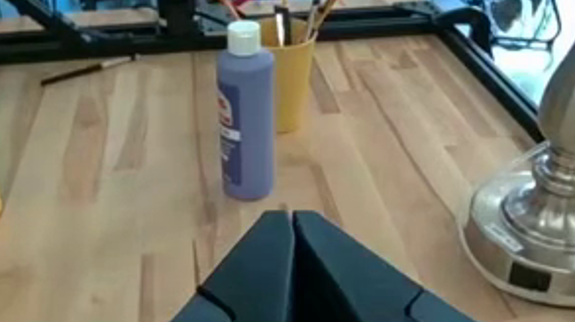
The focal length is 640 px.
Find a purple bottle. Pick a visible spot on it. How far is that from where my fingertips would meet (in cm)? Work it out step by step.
Where the fingertips would meet: at (303, 247), depth ~ 10.9 cm
Purple bottle: at (248, 63), depth ~ 52.7 cm
Forward = object depth - fingertip depth = 52.7 - 10.9 = 41.8 cm
Right of the fingertips ~ -0.5 cm
Down from the fingertips ~ -8.0 cm
Distance = sqrt(forward**2 + right**2 + down**2) = sqrt(41.8**2 + (-0.5)**2 + (-8.0)**2) = 42.6 cm
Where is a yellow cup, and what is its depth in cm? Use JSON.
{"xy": [295, 57], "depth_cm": 64.2}
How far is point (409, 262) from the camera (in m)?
0.516
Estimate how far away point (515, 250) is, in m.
0.474
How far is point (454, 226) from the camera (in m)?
0.552
